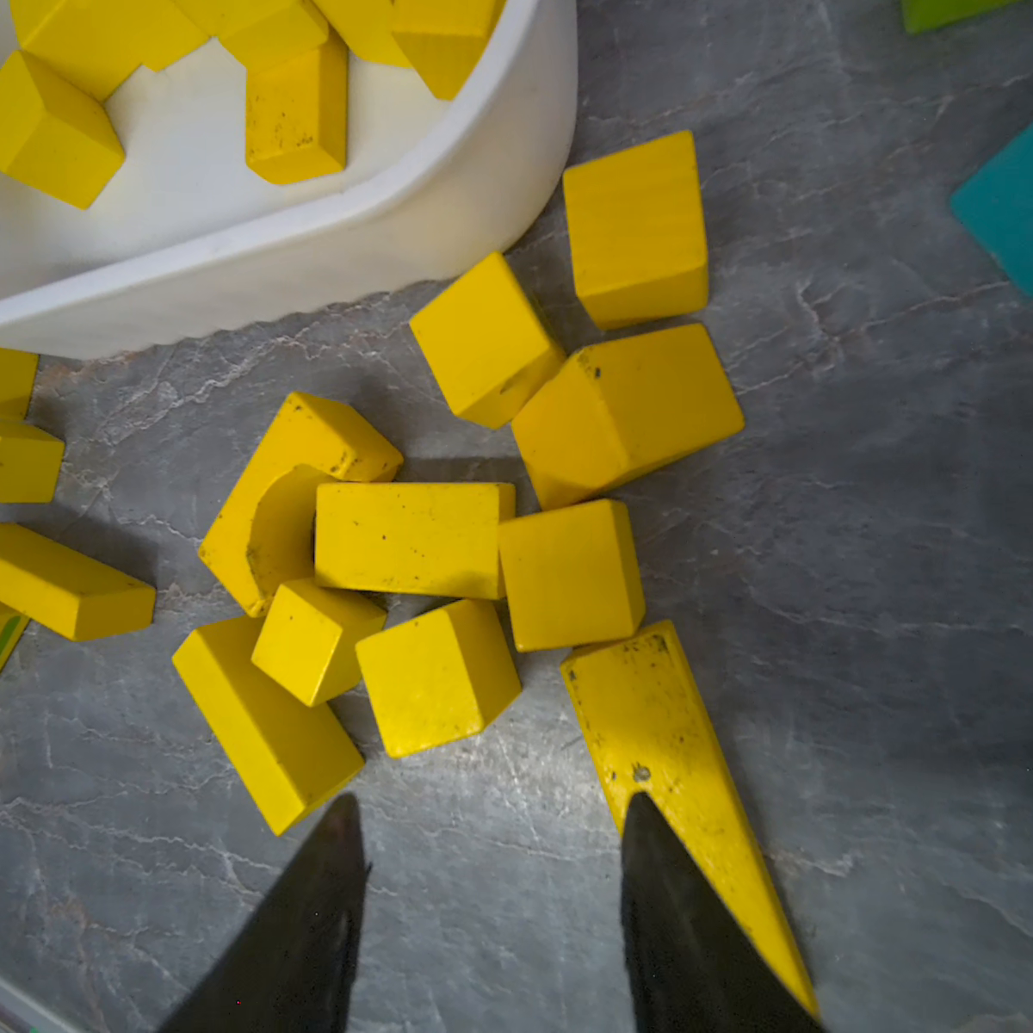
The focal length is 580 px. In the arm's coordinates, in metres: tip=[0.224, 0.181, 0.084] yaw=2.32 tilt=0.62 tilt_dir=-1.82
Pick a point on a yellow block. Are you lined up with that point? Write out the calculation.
Yellow block: pixel (640, 708)
Spot straight below the gripper: (571, 724)
Offset right in the image: about 0.017 m
Offset up in the image: about 0.006 m
Image right, in the arm's axes = (cos(yaw), sin(yaw)) = (cos(2.32), sin(2.32)) = (-0.681, 0.732)
Image up, in the arm's axes = (-sin(yaw), cos(yaw)) = (-0.732, -0.681)
Move = offset right * image right + offset up * image up = 0.017 * (-0.681, 0.732) + 0.006 * (-0.732, -0.681) = (-0.016, 0.008) m
Target = tip + move = (0.224, 0.181) + (-0.016, 0.008) = (0.208, 0.189) m
Length of the move = sqrt((-0.016)^2 + 0.008^2) = 0.018 m
Lined up (within 0.02 m)? 0.018 < 0.02, so yes
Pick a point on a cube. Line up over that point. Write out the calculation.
Cube: pixel (634, 191)
Spot straight below the gripper: (571, 724)
Offset right in the image: about 0.018 m
Offset up in the image: about 0.118 m
Image right, in the arm's axes = (cos(yaw), sin(yaw)) = (cos(2.32), sin(2.32)) = (-0.681, 0.732)
Image up, in the arm's axes = (-sin(yaw), cos(yaw)) = (-0.732, -0.681)
Move = offset right * image right + offset up * image up = 0.018 * (-0.681, 0.732) + 0.118 * (-0.732, -0.681) = (-0.099, -0.067) m
Target = tip + move = (0.224, 0.181) + (-0.099, -0.067) = (0.125, 0.114) m
Length of the move = sqrt((-0.099)^2 + (-0.067)^2) = 0.120 m
Lined up before moving (within 0.02 m)? 0.120 >= 0.02, so no
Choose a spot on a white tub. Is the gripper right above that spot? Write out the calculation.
White tub: pixel (198, 249)
Spot straight below the gripper: (571, 724)
Offset right in the image: about -0.071 m
Offset up in the image: about 0.104 m
Image right, in the arm's axes = (cos(yaw), sin(yaw)) = (cos(2.32), sin(2.32)) = (-0.681, 0.732)
Image up, in the arm's axes = (-sin(yaw), cos(yaw)) = (-0.732, -0.681)
Move = offset right * image right + offset up * image up = -0.071 * (-0.681, 0.732) + 0.104 * (-0.732, -0.681) = (-0.028, -0.123) m
Target = tip + move = (0.224, 0.181) + (-0.028, -0.123) = (0.196, 0.058) m
Length of the move = sqrt((-0.028)^2 + (-0.123)^2) = 0.126 m
Lined up (within 0.02 m)? 0.126 >= 0.02, so no
